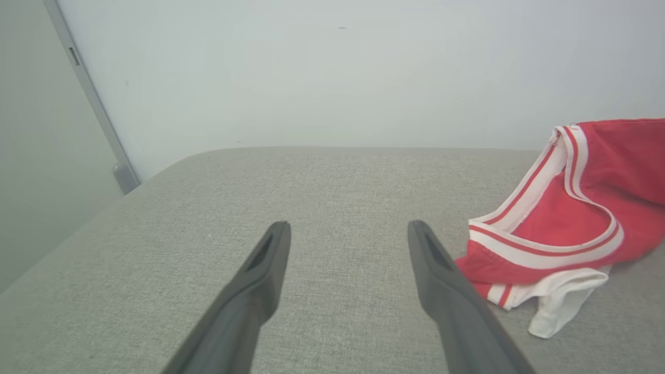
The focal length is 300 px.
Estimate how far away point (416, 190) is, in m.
0.34
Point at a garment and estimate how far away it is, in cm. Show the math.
Position in the image: (585, 207)
Opposite edges: (565, 125), (641, 255)
Size in pixels = sqrt((641 - 565)^2 + (255 - 125)^2) = 151 px
Actual size: about 12.0 cm
Distance = focal length * actual size / size in pixels = 300 * 12.0 / 151 = 23.8 cm
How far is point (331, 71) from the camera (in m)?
0.61
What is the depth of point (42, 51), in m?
0.57
